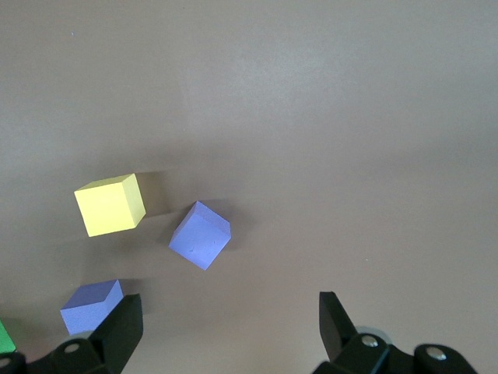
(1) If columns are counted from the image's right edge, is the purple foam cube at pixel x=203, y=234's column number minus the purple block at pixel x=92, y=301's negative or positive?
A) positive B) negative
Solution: B
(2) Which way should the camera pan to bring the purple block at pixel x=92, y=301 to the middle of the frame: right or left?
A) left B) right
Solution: A
